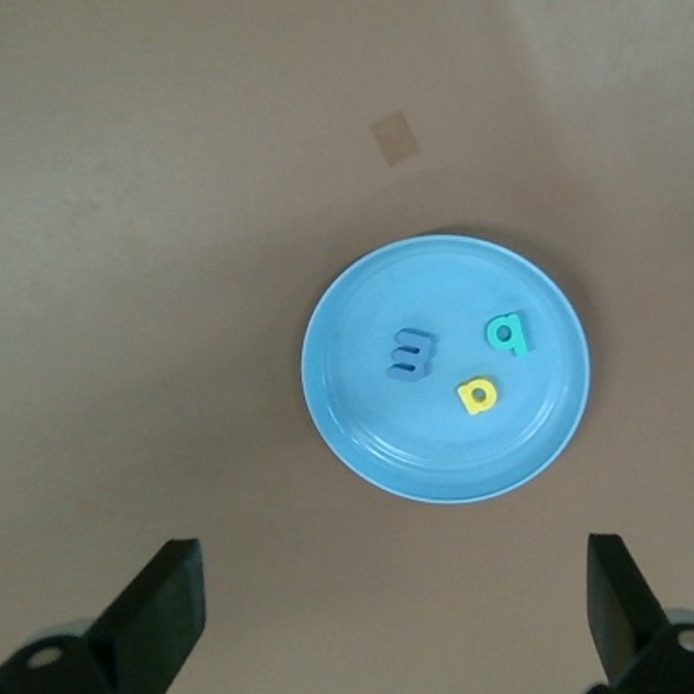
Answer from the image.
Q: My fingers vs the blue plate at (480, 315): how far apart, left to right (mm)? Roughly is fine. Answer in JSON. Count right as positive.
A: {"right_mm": 38}
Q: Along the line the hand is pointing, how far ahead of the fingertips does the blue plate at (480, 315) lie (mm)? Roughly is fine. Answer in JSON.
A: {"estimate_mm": 293}
